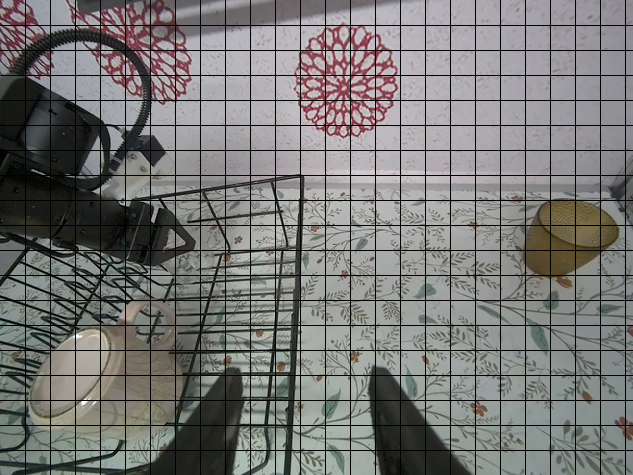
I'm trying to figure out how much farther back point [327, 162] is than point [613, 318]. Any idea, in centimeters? 22.5cm
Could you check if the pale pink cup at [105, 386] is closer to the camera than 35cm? yes
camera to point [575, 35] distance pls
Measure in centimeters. 34.1cm
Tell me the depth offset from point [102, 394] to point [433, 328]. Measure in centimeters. 12.6cm
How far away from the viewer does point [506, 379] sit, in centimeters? 30.9cm
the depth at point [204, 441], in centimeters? 6.2cm
